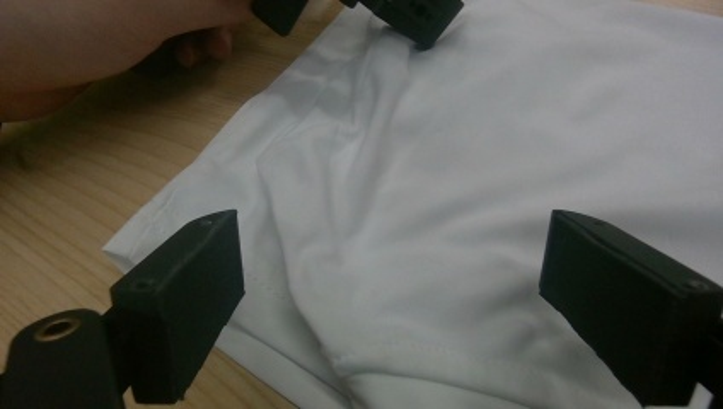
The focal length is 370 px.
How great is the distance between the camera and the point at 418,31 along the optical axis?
15.8 centimetres

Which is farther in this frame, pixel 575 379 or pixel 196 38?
pixel 196 38

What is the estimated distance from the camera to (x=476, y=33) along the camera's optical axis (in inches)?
6.99

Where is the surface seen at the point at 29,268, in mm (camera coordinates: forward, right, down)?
(129, -116, 23)

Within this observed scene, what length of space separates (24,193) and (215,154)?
0.078 metres

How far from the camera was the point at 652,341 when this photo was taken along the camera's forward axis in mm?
60

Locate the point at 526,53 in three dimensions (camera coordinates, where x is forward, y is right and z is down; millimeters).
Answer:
(166, 75, -68)

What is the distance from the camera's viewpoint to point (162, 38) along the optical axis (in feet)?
0.502

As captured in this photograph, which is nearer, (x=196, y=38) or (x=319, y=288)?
(x=319, y=288)

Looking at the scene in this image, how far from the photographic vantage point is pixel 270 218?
13.1cm

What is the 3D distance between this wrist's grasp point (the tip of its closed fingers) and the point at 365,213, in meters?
0.018

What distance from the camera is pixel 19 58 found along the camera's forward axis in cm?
13.2

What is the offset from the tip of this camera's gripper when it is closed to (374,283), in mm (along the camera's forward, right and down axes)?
(2, -5, 18)

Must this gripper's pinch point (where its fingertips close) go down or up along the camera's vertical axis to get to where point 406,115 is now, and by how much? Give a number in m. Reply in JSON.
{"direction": "up", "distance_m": 0.043}

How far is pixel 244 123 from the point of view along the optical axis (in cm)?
15.8

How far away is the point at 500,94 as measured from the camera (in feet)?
0.504

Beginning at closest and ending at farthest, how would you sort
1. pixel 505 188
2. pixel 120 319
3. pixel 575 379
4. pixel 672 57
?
pixel 120 319
pixel 575 379
pixel 505 188
pixel 672 57

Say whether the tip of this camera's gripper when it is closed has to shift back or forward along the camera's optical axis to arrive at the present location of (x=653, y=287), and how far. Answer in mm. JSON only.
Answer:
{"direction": "back", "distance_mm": 54}

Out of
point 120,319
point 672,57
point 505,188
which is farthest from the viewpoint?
point 672,57

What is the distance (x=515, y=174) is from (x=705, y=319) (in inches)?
3.20

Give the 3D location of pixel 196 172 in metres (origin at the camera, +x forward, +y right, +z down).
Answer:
(0.145, -0.064, -0.012)

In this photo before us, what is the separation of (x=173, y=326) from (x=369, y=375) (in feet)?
0.188

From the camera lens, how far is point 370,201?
13.1cm

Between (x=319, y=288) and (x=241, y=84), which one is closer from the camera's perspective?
(x=319, y=288)

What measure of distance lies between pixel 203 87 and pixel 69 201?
0.242 ft

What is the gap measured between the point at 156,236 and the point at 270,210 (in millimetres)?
40

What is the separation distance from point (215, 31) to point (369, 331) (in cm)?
15.4
